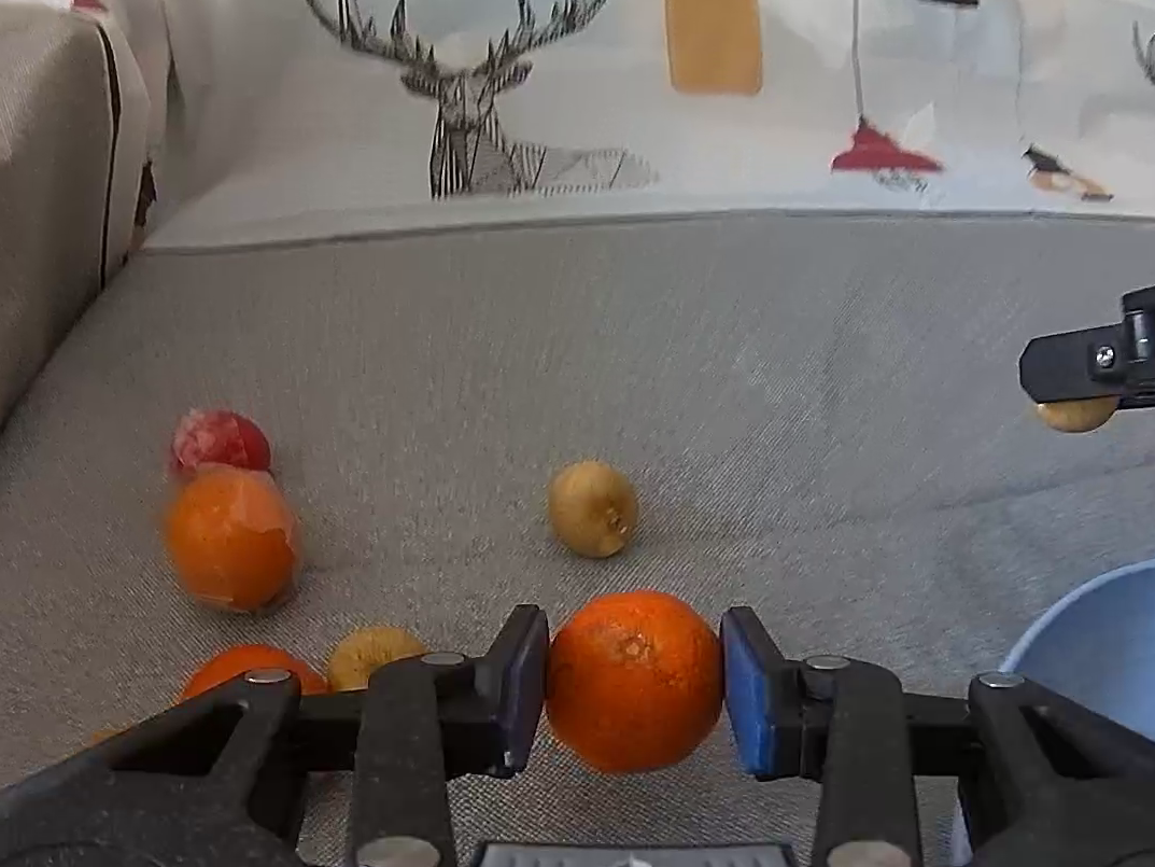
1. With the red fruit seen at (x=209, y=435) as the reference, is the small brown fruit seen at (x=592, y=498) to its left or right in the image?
right
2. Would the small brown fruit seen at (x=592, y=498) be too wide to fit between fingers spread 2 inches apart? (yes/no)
no
